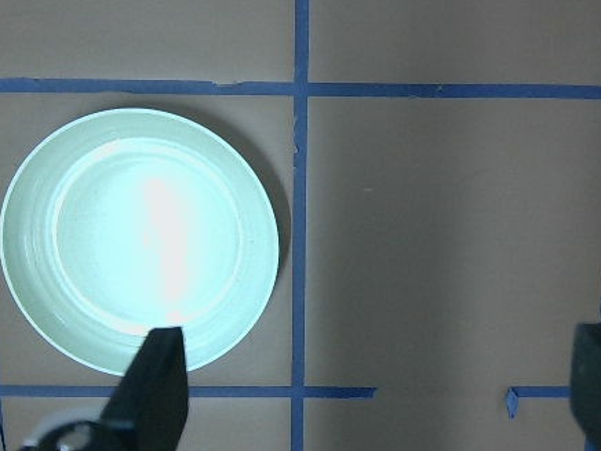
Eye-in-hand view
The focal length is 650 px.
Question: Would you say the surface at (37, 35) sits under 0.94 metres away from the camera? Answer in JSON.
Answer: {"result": true}

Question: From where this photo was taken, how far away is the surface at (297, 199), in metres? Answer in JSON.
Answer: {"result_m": 0.481}

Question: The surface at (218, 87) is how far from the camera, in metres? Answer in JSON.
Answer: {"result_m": 0.462}

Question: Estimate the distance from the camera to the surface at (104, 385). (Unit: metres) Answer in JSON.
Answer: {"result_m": 0.525}

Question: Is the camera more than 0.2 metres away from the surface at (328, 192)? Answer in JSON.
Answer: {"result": true}

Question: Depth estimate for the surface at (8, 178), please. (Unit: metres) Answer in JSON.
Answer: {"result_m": 0.484}

